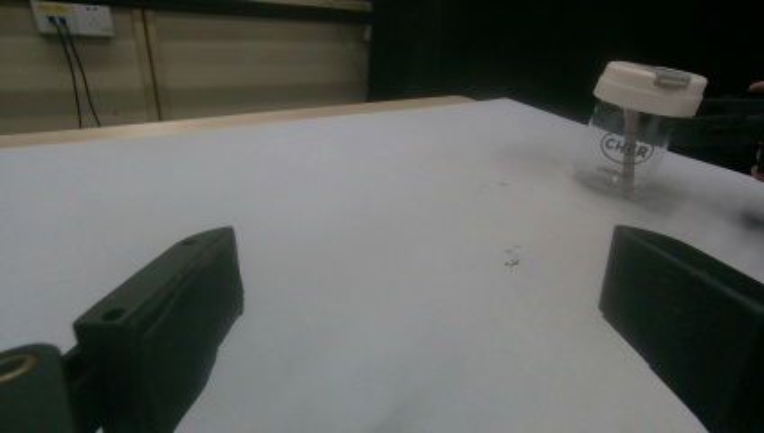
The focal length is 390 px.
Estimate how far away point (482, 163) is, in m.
0.417
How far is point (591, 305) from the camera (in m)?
0.236
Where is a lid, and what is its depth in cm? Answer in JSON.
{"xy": [658, 91], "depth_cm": 32.1}
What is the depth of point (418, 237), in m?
0.279
